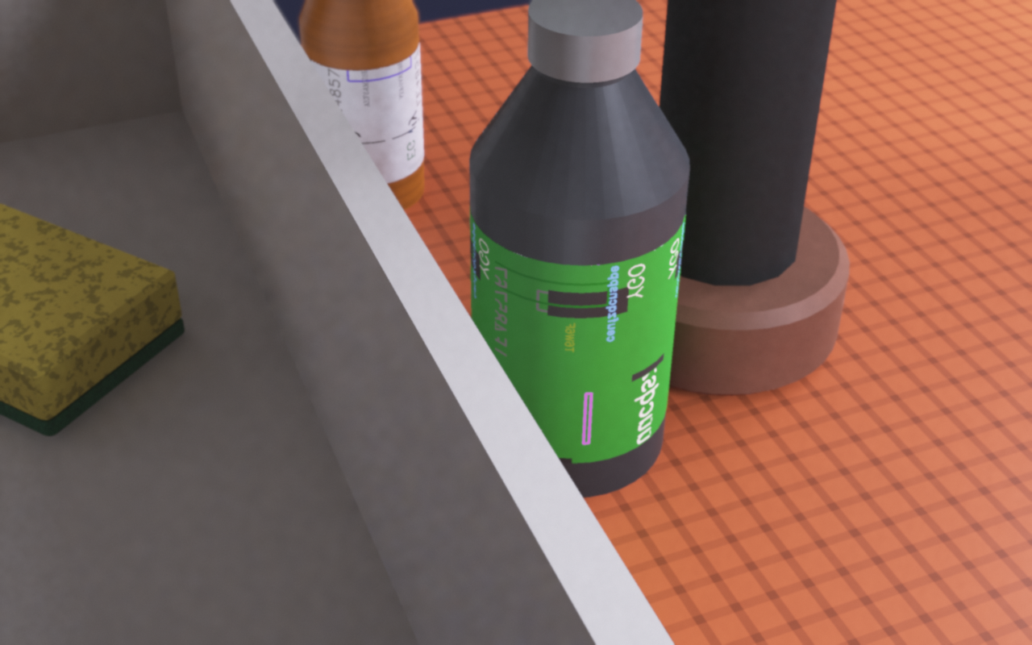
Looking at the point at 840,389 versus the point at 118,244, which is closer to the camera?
the point at 840,389

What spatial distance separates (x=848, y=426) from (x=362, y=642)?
17.7cm

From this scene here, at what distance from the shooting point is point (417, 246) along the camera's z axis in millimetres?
326

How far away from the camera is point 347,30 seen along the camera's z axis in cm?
50.4

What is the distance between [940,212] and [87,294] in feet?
1.075

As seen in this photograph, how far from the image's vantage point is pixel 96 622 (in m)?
0.386

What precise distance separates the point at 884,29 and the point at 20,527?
47.4 cm

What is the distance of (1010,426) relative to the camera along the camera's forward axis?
457 mm

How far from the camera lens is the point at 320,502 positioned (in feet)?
1.387

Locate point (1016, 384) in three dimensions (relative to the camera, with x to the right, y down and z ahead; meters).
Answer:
(0.170, 0.021, 0.474)

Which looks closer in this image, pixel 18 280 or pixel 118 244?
pixel 18 280

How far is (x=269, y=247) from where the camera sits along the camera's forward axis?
46.8 cm

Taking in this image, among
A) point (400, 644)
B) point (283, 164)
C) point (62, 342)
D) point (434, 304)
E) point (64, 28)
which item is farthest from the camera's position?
point (64, 28)

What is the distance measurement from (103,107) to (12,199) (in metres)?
0.065

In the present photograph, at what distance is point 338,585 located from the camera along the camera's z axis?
0.397m

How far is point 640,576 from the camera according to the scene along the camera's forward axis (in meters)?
0.404

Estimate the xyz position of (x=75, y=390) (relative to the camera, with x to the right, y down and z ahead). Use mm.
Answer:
(-141, 22, 446)
